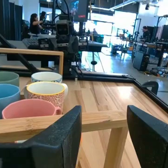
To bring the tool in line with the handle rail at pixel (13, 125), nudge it left.
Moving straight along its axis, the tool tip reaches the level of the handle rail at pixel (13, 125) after 12 mm.
